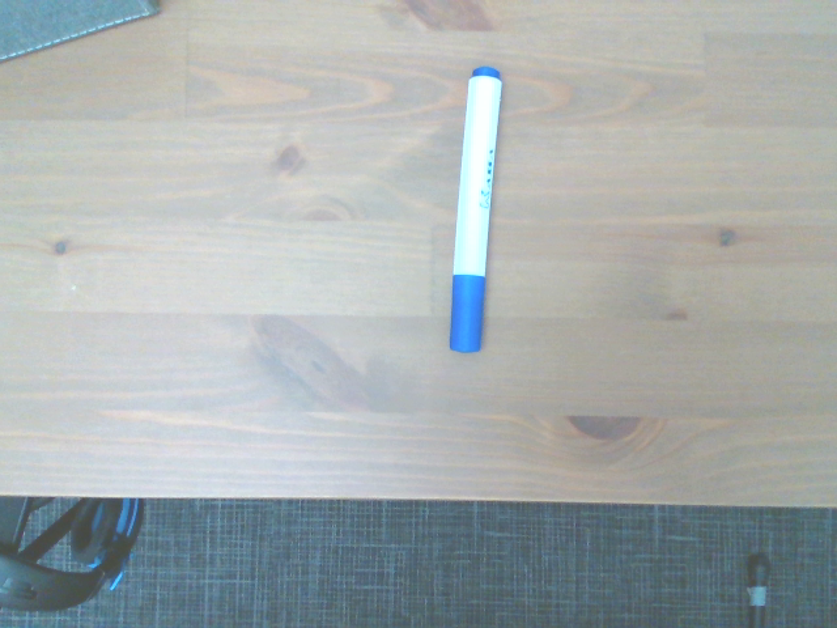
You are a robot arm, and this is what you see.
With the gripper opened to 0.04 metres, will the marker fit between the fingers?
yes
Along its longest axis, how long is the marker?
I make the marker about 0.130 metres.
depth from camera for the holder
I'd estimate 0.370 metres.
